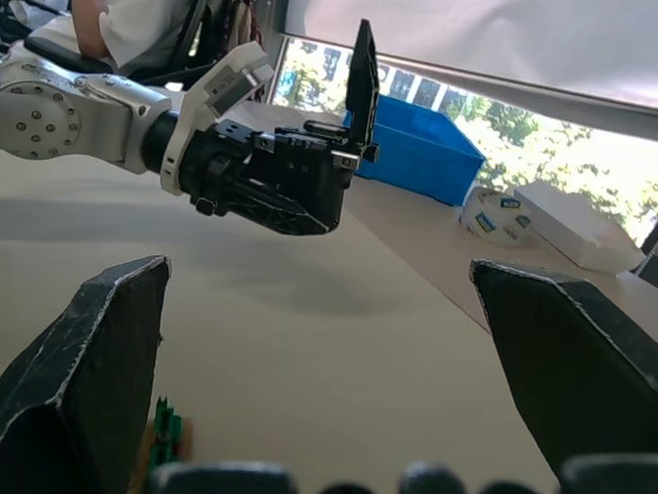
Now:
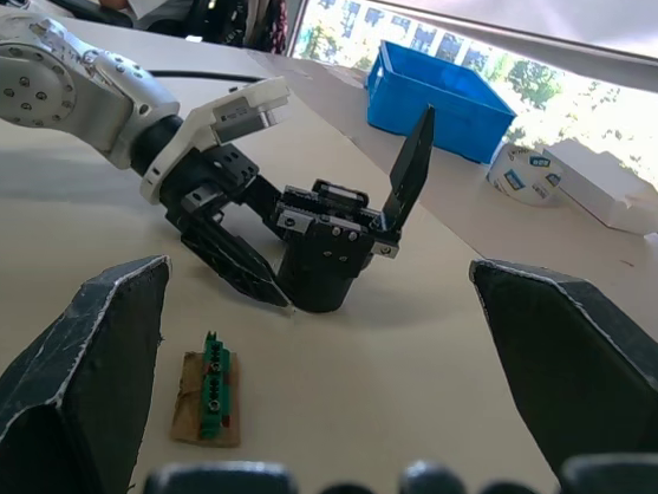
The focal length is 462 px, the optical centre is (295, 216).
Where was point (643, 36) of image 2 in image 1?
[603, 79]
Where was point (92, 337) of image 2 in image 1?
on the gripper
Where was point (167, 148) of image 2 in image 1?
moved
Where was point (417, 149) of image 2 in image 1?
moved
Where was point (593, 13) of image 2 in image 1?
[556, 59]
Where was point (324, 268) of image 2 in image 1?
moved
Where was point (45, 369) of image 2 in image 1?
on the gripper
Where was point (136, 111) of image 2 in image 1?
moved
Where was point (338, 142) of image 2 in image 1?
hidden
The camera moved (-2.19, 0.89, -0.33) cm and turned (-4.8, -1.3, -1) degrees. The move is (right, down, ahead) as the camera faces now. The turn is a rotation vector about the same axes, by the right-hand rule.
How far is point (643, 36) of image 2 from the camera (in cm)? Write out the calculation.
Same point in image 1: (603, 79)
Lens distortion: too large to triangulate
Depth by eye: about 76.0 cm
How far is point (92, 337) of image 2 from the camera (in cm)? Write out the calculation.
Same point in image 1: it moves with the camera, so can't triangulate
Depth by eye: about 6.5 cm
